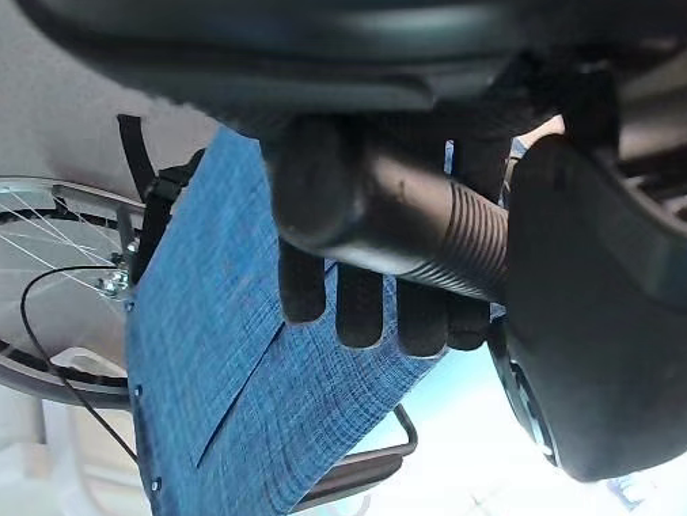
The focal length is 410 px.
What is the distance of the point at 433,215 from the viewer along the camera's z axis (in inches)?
2.74

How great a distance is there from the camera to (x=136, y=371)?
20.79 inches

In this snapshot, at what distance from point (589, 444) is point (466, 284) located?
3.6 centimetres

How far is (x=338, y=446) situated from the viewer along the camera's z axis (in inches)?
9.31

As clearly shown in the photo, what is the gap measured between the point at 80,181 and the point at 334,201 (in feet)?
2.626

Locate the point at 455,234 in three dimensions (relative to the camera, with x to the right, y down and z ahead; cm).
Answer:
(2.0, -0.4, 7.3)

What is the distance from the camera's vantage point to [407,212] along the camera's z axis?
0.066 meters

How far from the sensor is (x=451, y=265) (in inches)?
2.98

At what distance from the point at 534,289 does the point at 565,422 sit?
2.3 cm

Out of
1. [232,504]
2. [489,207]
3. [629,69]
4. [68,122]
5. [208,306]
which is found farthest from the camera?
[68,122]

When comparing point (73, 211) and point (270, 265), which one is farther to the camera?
point (73, 211)

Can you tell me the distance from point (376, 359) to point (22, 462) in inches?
34.40

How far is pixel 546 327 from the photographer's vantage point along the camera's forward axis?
59mm

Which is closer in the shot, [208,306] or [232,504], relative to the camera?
[232,504]

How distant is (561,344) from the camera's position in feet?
0.186

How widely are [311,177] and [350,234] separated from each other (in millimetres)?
11

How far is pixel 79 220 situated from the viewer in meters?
0.768

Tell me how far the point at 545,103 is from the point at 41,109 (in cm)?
78.7

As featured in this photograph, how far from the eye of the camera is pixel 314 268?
0.491 feet

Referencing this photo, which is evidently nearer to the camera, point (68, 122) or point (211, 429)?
point (211, 429)

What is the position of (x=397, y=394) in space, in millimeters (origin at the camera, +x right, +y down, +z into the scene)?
(29, 74, 215)

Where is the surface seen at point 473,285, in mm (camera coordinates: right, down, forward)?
(27, 6, 82)

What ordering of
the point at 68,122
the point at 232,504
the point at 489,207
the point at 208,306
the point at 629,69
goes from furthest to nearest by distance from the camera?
1. the point at 68,122
2. the point at 208,306
3. the point at 232,504
4. the point at 489,207
5. the point at 629,69
